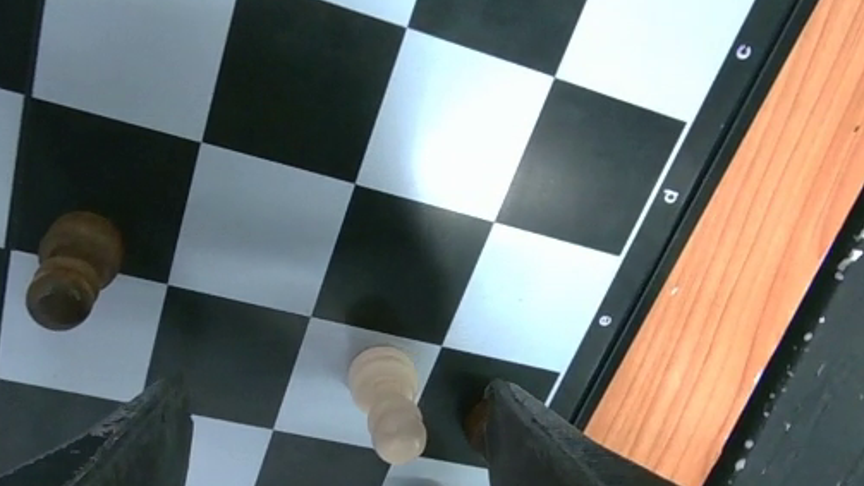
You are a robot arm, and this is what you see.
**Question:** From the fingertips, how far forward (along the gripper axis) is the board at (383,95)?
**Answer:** 0.042 m.

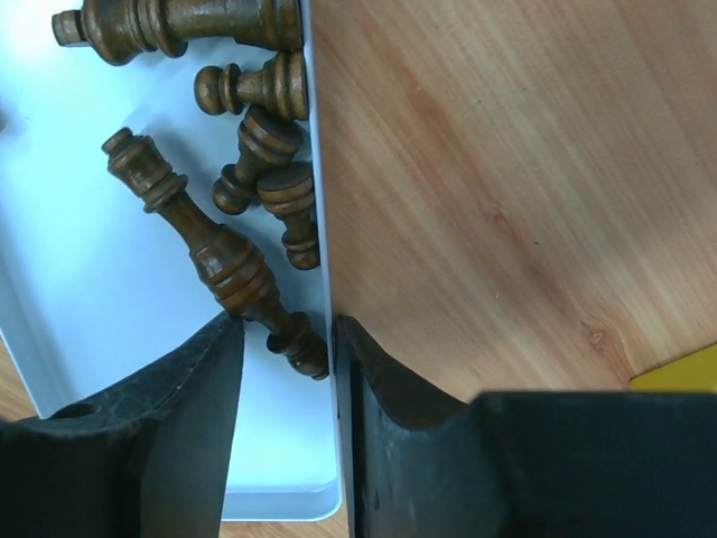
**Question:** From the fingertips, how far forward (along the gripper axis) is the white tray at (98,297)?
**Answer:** 0.006 m.

